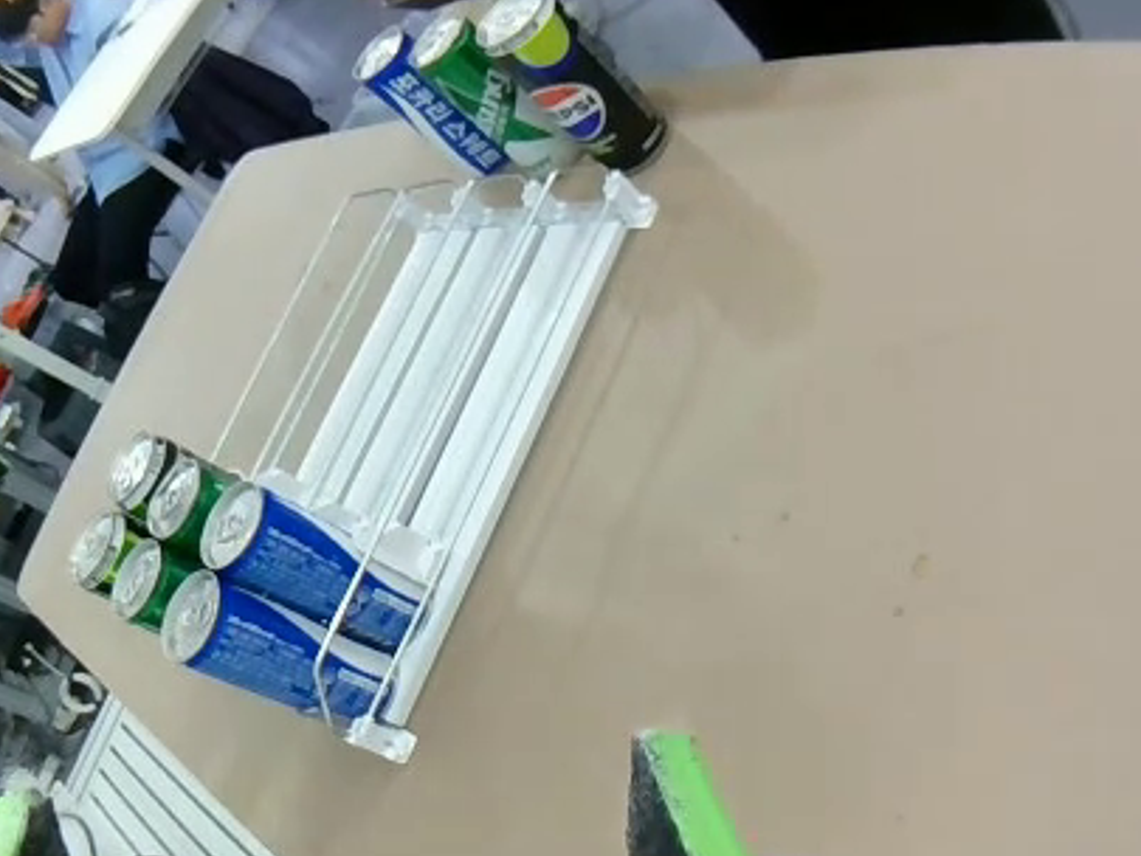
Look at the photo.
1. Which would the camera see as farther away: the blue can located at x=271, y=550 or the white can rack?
the white can rack
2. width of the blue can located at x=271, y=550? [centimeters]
around 4.8 cm
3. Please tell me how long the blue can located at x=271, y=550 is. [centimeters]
around 13.2 cm
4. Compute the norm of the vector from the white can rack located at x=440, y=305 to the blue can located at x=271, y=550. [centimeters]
around 28.2 cm
